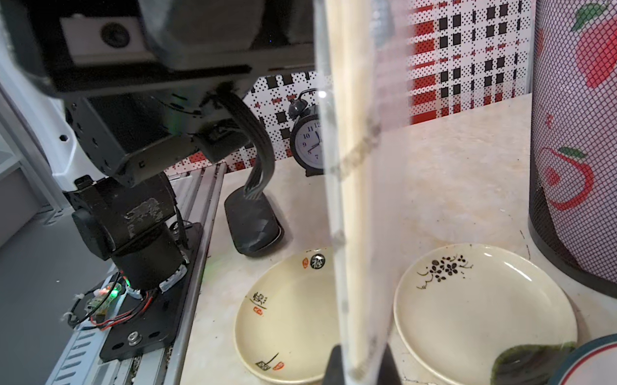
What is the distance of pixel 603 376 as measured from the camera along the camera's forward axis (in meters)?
0.215

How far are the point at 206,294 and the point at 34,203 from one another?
0.463m

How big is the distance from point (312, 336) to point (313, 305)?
0.035m

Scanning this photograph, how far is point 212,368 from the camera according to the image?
332 millimetres

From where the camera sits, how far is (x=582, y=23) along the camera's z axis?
20.8 cm

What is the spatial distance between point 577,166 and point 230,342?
36.1cm

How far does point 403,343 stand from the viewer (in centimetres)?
27.5

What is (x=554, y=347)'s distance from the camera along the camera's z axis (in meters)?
0.243

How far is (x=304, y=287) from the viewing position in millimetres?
378

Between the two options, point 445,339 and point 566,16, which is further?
point 445,339

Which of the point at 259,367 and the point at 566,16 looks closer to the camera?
the point at 566,16

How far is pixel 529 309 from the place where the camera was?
279 millimetres

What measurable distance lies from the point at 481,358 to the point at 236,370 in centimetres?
21.9

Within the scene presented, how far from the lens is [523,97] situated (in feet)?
2.194

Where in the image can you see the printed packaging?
(354, 125)

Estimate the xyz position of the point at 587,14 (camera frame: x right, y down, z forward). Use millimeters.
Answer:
(196, -117, 202)

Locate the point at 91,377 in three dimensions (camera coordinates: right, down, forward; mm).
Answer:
(-204, 166, 356)

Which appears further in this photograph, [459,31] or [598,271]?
[459,31]
